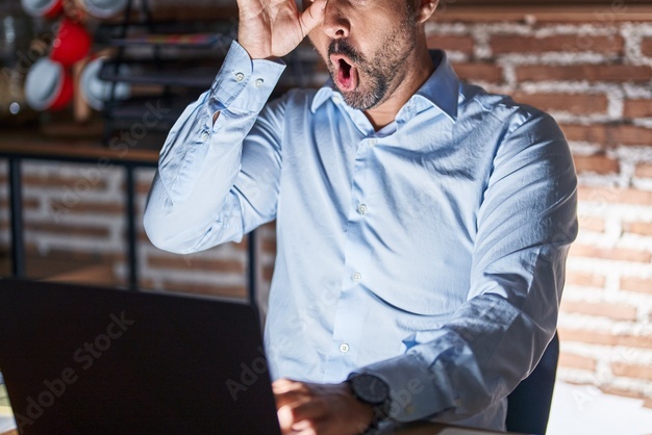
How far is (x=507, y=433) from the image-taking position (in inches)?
46.1

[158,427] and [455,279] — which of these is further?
[455,279]

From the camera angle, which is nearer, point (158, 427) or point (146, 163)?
point (158, 427)

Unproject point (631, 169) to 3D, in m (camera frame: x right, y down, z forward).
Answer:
(0.69, -0.11, 2.36)

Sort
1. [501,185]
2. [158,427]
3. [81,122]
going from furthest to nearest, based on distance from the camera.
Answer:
[81,122], [501,185], [158,427]

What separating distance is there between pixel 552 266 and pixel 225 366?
0.66 metres

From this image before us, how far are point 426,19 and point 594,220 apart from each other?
2.52 feet

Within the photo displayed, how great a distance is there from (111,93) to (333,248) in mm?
1019

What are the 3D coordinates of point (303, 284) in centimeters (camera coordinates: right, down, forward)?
(-4, 12, 184)

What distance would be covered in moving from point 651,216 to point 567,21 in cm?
49

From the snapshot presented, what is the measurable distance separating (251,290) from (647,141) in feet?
3.44

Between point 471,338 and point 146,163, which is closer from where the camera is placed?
point 471,338

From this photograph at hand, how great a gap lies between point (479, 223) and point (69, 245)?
1855 mm

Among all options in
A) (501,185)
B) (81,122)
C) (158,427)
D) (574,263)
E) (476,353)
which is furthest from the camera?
(81,122)

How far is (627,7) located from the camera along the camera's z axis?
231 cm

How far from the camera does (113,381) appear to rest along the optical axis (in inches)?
41.9

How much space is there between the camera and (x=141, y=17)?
3005 mm

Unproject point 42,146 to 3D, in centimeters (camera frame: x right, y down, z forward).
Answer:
(-71, -18, 261)

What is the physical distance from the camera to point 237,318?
981 millimetres

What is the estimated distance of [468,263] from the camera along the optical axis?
5.71ft

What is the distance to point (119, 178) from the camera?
3.12 metres

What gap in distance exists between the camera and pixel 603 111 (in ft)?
7.81

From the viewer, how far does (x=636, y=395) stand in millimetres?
2400
